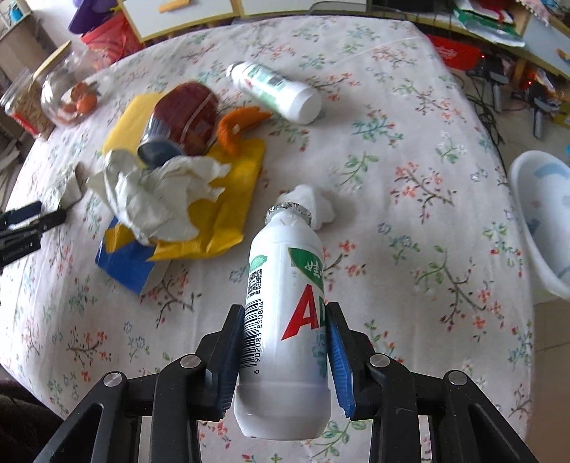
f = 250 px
**Question:** farther from camera: the white tissue wad seen at [309, 196] or the white plastic bottle seen at [281, 393]?
1: the white plastic bottle
2: the white tissue wad
**Answer:** 2

**Question:** For a two-finger grasp, how wide is the white plastic bottle seen at [281, 393]?
1: 0.6 inches
2: 2.8 inches
3: 1.3 inches
**Answer:** 3

